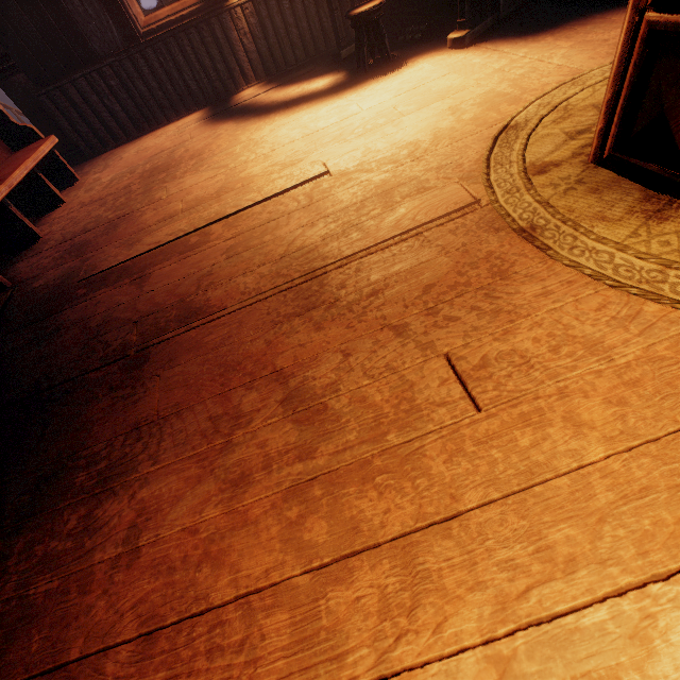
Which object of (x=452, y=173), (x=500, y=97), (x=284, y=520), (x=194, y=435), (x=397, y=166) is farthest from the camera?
(x=500, y=97)

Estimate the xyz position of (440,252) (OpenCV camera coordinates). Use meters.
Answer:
(0.47, -0.41, 1.58)

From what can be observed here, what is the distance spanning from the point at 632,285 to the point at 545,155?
0.99 m

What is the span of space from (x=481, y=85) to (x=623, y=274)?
221 centimetres

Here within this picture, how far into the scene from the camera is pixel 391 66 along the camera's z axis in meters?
3.56

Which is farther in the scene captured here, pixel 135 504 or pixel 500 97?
pixel 500 97

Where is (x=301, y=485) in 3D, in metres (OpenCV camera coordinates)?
(-0.12, 0.47, 1.09)

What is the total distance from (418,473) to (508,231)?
116 cm

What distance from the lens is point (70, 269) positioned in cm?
269

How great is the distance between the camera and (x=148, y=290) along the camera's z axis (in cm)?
213

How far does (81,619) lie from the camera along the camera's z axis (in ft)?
3.37

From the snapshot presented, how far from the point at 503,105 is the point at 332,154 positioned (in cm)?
122

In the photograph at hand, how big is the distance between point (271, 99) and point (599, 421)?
4731 millimetres

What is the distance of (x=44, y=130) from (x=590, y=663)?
6.98 m

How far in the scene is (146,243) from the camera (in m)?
2.54

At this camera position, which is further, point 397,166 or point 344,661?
point 397,166

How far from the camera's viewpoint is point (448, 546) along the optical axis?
88cm

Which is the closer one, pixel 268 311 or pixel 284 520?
pixel 284 520

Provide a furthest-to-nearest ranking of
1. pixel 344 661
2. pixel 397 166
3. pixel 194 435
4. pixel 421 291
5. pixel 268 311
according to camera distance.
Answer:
pixel 397 166
pixel 268 311
pixel 421 291
pixel 194 435
pixel 344 661

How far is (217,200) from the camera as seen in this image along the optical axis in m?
2.70

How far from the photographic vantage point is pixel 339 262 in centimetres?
175

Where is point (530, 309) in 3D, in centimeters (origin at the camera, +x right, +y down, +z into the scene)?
(70, -11, 125)

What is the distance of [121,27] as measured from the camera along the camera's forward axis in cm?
415
